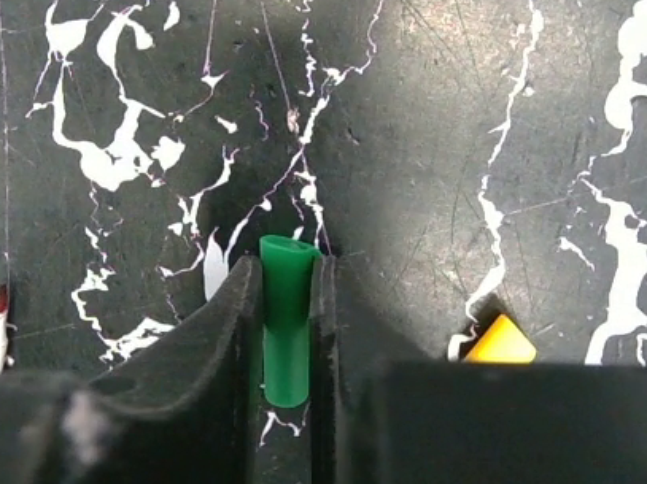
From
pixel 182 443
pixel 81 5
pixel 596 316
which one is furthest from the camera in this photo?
pixel 596 316

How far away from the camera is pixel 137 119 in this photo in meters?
0.142

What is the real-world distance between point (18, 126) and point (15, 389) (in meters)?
0.127

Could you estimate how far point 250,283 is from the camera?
0.120 m

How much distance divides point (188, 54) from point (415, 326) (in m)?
0.085

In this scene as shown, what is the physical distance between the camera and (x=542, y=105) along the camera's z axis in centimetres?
14.0

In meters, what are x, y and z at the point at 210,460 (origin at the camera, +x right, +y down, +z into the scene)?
(-0.010, 0.019, 0.056)

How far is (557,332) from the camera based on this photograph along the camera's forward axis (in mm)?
159

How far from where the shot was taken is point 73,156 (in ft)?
0.475

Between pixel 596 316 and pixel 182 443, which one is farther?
pixel 596 316

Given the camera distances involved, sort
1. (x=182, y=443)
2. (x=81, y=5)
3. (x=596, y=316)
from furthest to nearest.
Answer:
(x=596, y=316) → (x=81, y=5) → (x=182, y=443)

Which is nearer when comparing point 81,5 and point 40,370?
point 81,5

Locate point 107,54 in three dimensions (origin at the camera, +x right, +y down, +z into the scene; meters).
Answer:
(-0.048, -0.042, 0.137)

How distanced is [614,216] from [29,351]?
0.488 ft

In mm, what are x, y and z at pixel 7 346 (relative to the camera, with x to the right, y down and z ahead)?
(-78, 26, 157)

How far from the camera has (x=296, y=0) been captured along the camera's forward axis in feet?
0.438

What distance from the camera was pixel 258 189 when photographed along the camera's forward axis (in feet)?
0.482

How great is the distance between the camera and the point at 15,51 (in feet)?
0.450

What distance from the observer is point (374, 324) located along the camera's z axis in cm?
10.0

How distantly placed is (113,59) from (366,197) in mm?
65

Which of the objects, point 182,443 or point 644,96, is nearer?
point 182,443

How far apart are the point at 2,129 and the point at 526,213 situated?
0.124m

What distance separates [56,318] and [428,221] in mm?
95
